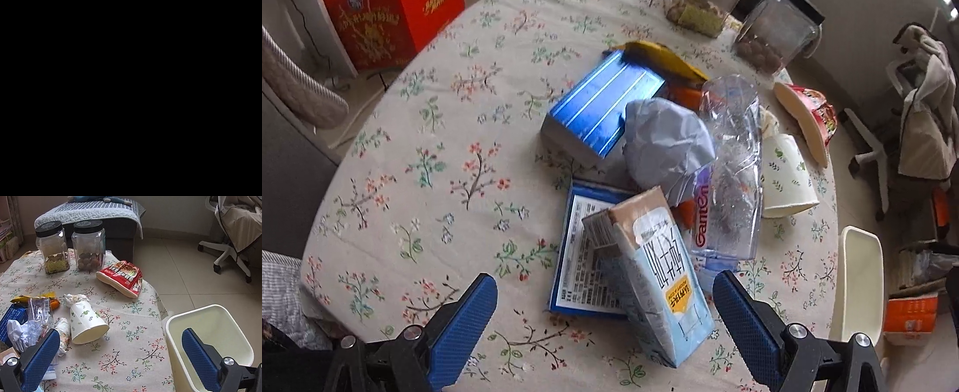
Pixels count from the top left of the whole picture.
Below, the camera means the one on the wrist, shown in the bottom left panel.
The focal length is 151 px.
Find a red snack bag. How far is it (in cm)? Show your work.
Pixel: (121, 276)
Endpoints: (106, 266), (141, 287)
Size in the image = sqrt((141 - 106)**2 + (287 - 266)**2) = 41 px
Actual size ~ 11.9 cm
Distance from the camera = focal length * actual size / size in the image = 151 * 11.9 / 41 = 43.8 cm
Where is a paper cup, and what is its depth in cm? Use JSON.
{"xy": [87, 324], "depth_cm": 28.7}
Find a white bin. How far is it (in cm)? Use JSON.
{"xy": [214, 324], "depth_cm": 41.0}
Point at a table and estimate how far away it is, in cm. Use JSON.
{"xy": [121, 385], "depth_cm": 24.3}
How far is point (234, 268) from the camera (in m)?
1.024
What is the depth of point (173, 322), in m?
0.362
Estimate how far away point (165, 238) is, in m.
1.342
